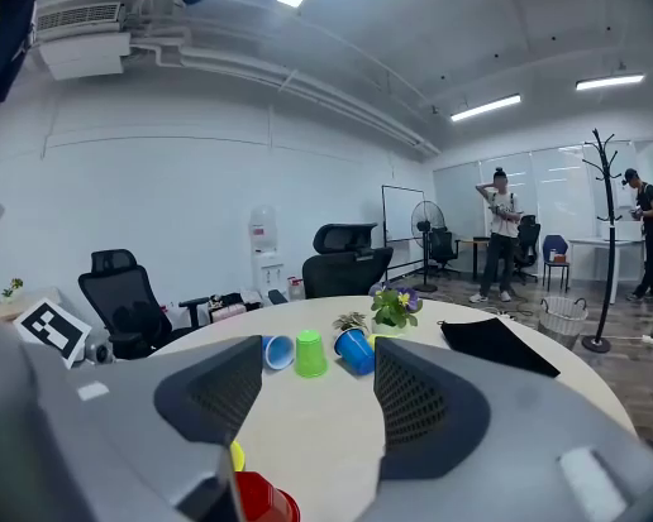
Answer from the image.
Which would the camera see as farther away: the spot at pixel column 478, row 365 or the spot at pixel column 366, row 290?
The spot at pixel column 366, row 290
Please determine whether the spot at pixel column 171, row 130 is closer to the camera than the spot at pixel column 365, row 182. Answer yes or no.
Yes
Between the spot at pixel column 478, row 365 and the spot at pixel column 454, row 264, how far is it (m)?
4.63 m
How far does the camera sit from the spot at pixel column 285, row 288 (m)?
2.00 m
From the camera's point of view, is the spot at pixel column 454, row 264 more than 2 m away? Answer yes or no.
Yes
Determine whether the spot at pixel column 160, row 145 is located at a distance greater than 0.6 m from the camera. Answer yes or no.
Yes
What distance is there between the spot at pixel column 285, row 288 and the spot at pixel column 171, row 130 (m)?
2.10 m
